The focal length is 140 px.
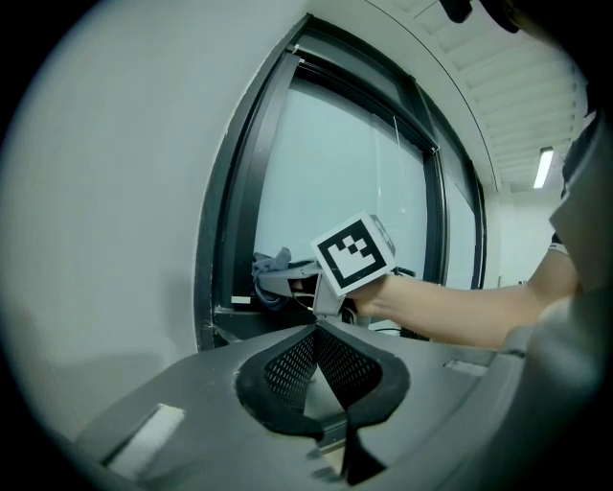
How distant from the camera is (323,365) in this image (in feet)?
0.295

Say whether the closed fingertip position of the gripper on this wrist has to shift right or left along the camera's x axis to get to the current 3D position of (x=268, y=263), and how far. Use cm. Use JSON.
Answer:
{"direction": "left", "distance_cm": 7.4}

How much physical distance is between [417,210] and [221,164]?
769mm

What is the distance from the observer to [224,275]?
24.1cm

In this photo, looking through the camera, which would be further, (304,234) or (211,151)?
(304,234)

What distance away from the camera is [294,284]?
0.187m

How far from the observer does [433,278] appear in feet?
1.817

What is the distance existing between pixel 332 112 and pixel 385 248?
57.0cm

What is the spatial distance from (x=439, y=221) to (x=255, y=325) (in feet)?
2.768

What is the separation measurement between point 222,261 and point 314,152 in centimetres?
38.6

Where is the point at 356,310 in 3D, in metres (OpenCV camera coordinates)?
(0.064, 0.084, 0.175)

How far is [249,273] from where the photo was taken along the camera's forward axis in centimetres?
24.8

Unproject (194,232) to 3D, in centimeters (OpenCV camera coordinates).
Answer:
(-19.2, -2.3, 20.9)

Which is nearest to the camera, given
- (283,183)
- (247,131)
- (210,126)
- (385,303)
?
(385,303)

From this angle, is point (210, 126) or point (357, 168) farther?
point (357, 168)

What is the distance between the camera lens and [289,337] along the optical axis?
0.085 m

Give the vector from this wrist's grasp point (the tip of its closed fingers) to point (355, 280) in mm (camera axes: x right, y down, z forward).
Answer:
(40, -19, 28)

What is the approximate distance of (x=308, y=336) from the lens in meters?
0.089

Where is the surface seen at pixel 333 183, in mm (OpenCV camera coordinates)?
(78, -190, 416)

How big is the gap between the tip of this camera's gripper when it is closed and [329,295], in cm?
4.7

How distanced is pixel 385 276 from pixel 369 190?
1.346 feet

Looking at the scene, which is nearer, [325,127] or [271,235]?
[271,235]

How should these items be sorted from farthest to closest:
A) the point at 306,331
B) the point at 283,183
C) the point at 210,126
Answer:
the point at 283,183
the point at 210,126
the point at 306,331

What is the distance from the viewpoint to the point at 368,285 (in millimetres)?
158

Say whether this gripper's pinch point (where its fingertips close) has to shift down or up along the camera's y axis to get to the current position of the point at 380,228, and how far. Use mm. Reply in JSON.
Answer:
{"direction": "up", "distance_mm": 72}

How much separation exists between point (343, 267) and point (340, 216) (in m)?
0.311

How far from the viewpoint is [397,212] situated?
0.530 meters
